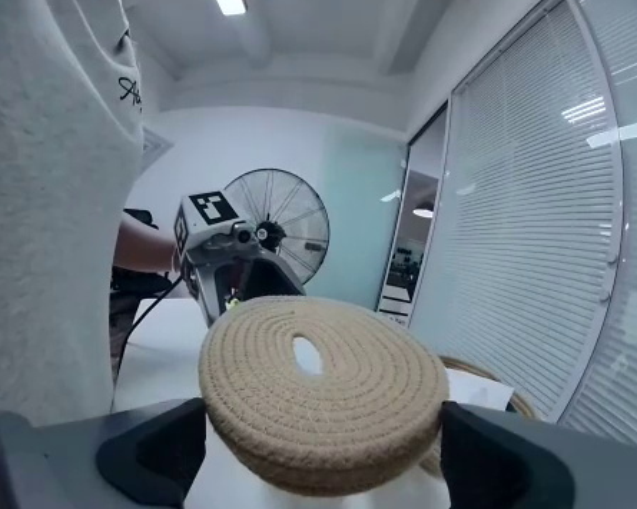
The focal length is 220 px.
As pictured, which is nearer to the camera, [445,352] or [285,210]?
[445,352]

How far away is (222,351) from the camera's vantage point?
3.96 inches

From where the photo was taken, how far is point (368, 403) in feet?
0.245

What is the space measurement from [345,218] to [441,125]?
1.206 m

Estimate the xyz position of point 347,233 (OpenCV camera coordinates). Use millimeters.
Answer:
(291, -215, 2220)

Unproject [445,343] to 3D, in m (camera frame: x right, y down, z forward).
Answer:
(0.650, 0.431, 0.930)

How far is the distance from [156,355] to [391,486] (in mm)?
389

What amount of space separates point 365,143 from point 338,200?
680 millimetres

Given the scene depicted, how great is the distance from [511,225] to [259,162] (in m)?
2.195

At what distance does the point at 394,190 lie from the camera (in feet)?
7.194

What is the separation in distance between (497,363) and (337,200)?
1.921 metres

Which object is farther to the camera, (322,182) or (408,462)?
(322,182)

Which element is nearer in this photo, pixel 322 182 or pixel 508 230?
pixel 508 230

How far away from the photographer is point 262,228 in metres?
1.329

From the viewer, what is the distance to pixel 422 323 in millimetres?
1194

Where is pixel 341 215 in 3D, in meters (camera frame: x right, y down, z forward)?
(0.230, -0.401, 2.208)

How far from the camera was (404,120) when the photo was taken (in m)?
2.173

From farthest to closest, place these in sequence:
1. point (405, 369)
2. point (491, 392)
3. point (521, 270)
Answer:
point (521, 270) → point (491, 392) → point (405, 369)

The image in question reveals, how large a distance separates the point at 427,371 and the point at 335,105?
2689mm

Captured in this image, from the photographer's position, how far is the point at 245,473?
5.26 inches

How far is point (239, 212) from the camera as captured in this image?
0.970 ft

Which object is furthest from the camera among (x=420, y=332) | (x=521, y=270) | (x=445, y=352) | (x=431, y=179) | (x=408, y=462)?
(x=431, y=179)

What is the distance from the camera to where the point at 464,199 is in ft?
3.453
